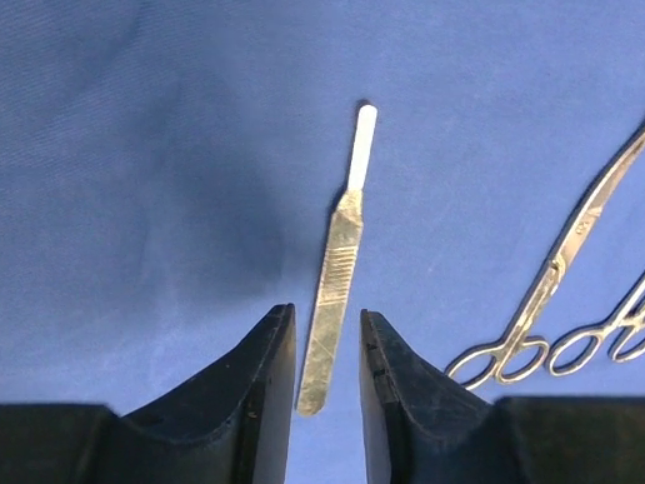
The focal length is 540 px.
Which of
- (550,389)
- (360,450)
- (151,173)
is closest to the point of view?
(151,173)

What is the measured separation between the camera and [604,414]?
0.033 metres

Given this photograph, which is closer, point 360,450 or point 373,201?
point 373,201

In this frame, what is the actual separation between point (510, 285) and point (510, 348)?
3.9 cm

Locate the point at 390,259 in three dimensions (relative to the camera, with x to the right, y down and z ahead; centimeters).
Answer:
(2.1, 0.5, 16.5)

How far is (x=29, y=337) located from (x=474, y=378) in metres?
0.171

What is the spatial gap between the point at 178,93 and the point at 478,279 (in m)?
0.119

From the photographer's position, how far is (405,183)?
148 millimetres

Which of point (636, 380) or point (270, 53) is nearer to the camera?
point (270, 53)

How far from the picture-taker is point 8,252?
123 millimetres

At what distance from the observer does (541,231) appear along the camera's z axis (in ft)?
0.597

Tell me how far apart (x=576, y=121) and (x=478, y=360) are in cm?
10.8

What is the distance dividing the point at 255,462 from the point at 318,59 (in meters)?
0.083

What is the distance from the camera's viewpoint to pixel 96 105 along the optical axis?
109 millimetres

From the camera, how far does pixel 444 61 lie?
0.128 meters

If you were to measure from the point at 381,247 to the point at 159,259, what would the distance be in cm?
6.3

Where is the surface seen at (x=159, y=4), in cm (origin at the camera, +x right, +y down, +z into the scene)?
(-3.0, -4.4, 10.1)

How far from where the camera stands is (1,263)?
0.124 metres

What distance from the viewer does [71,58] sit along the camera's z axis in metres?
0.102

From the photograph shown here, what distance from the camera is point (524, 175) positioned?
161 mm

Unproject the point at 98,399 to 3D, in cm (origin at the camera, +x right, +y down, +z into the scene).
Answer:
(-6.7, 4.7, 16.2)

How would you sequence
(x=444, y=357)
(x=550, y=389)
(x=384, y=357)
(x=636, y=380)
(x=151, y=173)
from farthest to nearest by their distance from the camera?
(x=636, y=380), (x=550, y=389), (x=444, y=357), (x=151, y=173), (x=384, y=357)
